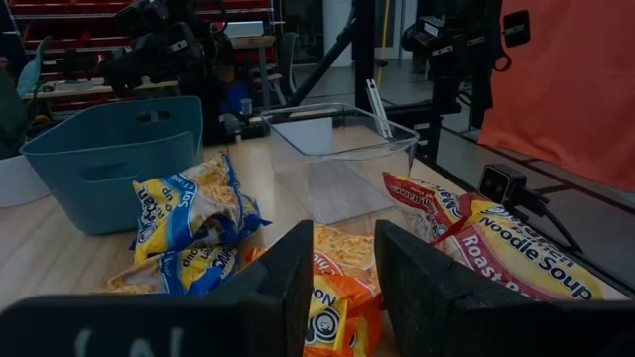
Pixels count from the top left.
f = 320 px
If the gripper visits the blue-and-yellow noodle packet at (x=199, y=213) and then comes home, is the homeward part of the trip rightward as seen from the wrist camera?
Yes

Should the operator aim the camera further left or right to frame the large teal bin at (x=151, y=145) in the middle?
Left

